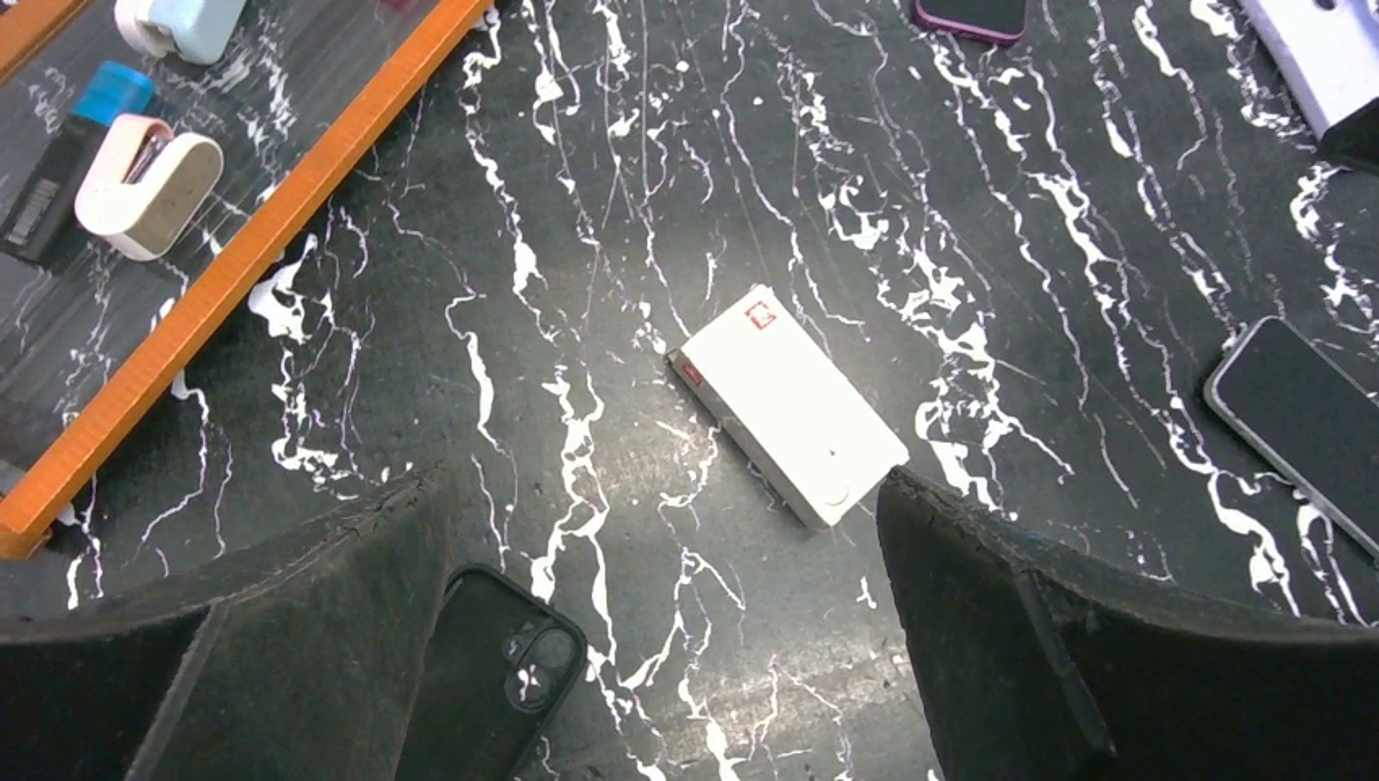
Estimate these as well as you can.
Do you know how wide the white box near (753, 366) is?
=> 0.059 meters
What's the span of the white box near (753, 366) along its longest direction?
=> 0.108 meters
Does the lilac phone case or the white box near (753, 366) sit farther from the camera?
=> the lilac phone case
